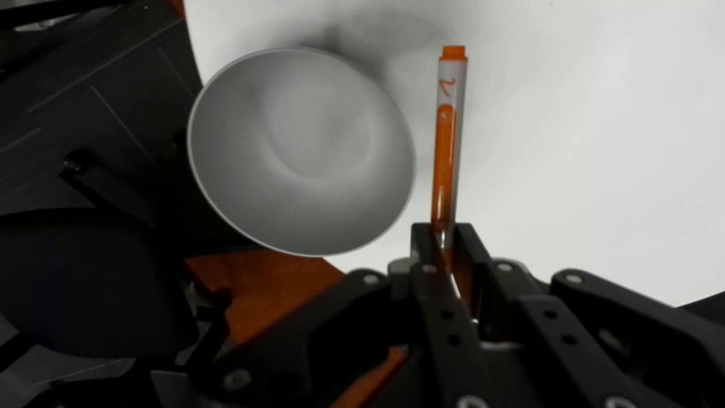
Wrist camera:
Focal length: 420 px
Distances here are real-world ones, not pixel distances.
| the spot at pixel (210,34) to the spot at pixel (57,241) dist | 845 millimeters. |
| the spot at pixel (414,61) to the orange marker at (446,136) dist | 194 millimeters. |
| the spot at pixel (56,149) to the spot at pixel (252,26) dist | 1376 millimeters. |
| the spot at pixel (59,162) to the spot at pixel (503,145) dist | 1532 millimeters. |
